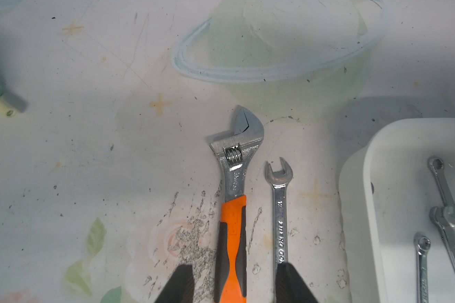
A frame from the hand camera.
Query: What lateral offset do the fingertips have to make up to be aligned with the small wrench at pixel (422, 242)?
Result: 18.3 centimetres right
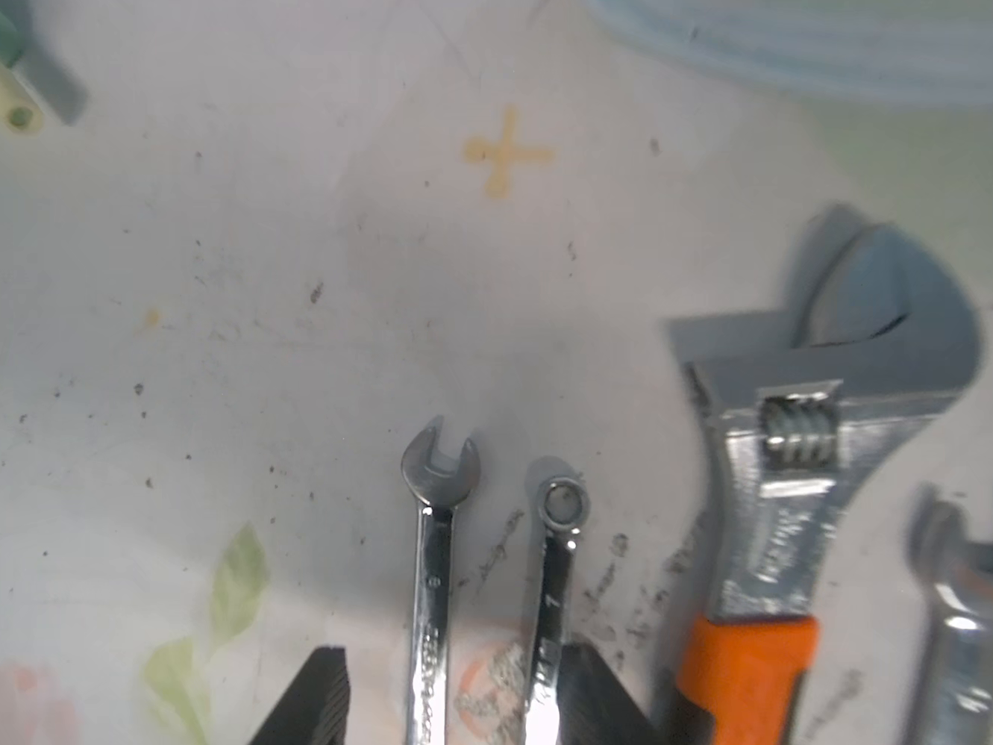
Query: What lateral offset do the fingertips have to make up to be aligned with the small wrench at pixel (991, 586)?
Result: 11.9 centimetres right
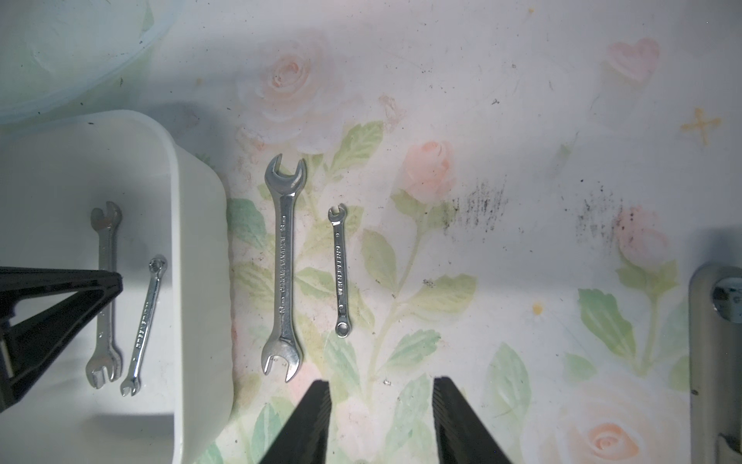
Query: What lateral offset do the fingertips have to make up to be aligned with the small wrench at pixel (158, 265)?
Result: 19.3 centimetres left
